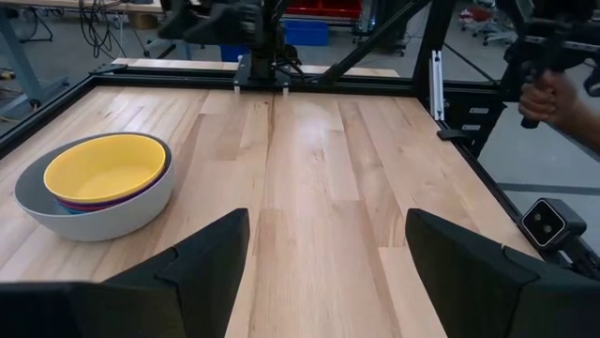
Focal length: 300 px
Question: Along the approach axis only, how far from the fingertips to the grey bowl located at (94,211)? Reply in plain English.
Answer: The axial distance from the jaws to the grey bowl located at (94,211) is 19.2 centimeters.

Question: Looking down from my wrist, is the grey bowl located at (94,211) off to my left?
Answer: yes

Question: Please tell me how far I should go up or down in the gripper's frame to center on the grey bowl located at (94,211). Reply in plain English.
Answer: The up/down move of the end effector in its own frame that lines it up with the grey bowl located at (94,211) is 9.3 centimeters down.

